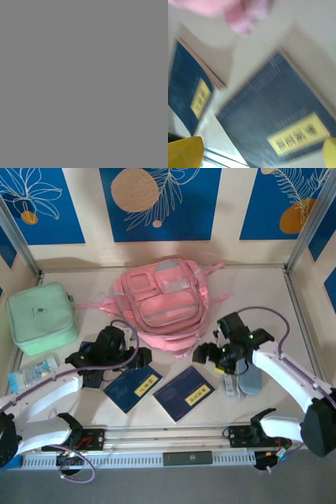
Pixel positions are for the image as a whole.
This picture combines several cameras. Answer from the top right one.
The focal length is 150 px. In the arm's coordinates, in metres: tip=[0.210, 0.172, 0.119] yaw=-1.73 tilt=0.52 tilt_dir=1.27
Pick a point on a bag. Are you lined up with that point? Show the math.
Bag: at (243, 15)
Where the gripper would land: (305, 91)
Offset right in the picture ≈ -0.079 m
Offset up in the picture ≈ 0.083 m
Picture right, in the arm's axes = (cos(yaw), sin(yaw)) = (cos(-1.73), sin(-1.73)) = (-0.159, -0.987)
Picture up, in the arm's axes = (-sin(yaw), cos(yaw)) = (0.987, -0.159)
Move = offset right * picture right + offset up * picture up = -0.079 * (-0.159, -0.987) + 0.083 * (0.987, -0.159) = (0.094, 0.065) m
New position = tip + move = (0.210, 0.172) + (0.094, 0.065) = (0.304, 0.237) m
Length of the move = sqrt(0.094^2 + 0.065^2) = 0.114 m
Lined up (within 0.02 m)? 0.114 >= 0.02, so no
